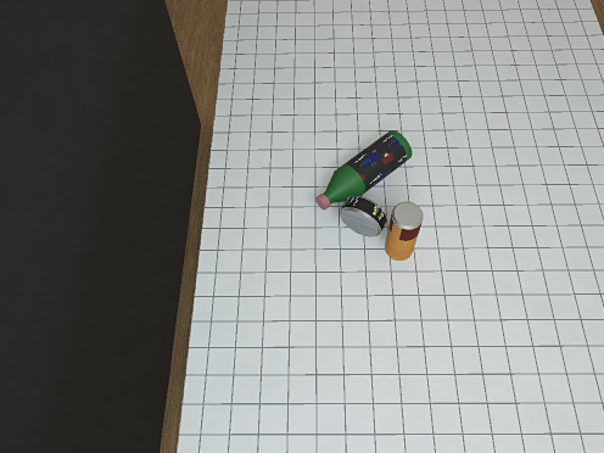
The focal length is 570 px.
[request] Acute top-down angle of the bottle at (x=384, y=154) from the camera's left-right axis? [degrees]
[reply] 40°
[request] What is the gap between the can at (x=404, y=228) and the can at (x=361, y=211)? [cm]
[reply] 1.2 cm
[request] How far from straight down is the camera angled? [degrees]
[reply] 28°
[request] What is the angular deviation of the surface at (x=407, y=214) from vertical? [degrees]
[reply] 90°
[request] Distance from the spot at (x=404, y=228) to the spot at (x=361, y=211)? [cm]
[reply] 10.1 cm
